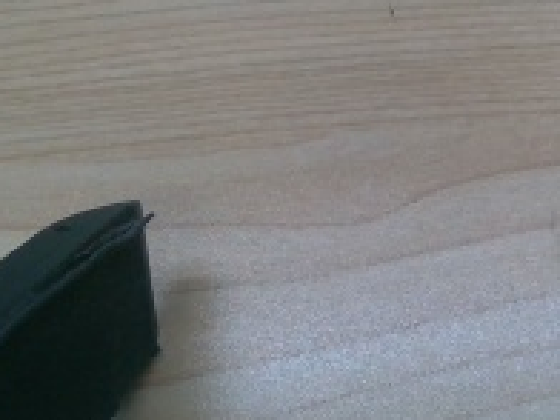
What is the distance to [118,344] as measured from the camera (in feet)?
0.27

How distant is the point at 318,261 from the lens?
104mm

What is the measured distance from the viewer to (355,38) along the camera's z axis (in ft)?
0.40

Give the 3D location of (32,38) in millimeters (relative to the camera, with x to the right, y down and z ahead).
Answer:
(-49, -35, 134)

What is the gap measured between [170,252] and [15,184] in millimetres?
32

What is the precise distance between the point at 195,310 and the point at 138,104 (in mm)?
43

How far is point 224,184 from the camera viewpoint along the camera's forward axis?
0.370 feet

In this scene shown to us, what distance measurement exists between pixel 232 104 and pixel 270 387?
0.172 ft

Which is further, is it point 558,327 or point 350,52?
point 350,52

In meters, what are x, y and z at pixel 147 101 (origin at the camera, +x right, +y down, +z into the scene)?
(-0.024, -0.021, 0.123)

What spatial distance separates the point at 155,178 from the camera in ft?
0.38

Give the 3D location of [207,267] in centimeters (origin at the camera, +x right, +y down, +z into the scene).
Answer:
(-1.1, 0.9, 10.7)

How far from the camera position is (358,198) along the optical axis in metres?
0.11

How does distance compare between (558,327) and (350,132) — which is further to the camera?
(350,132)

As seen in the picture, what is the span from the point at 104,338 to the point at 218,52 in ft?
0.22

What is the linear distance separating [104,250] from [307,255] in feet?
0.12

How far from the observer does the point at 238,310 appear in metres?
0.10

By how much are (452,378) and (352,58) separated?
63 mm

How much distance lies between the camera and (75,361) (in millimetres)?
73

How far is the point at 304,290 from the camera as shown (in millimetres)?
102

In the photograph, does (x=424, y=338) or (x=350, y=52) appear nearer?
(x=424, y=338)
